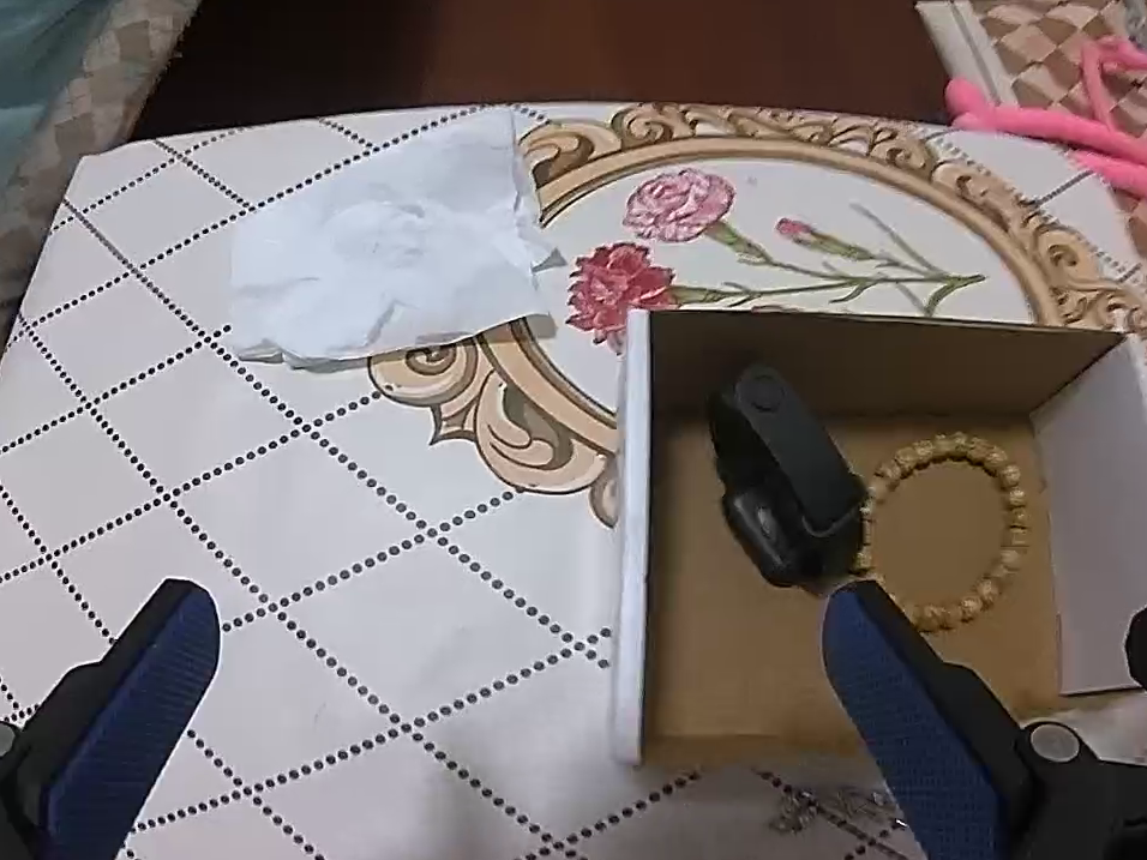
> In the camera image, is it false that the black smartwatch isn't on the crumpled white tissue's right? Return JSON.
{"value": "yes"}
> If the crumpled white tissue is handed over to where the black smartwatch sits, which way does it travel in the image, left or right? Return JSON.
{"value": "right"}
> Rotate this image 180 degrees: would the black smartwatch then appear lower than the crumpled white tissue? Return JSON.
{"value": "no"}
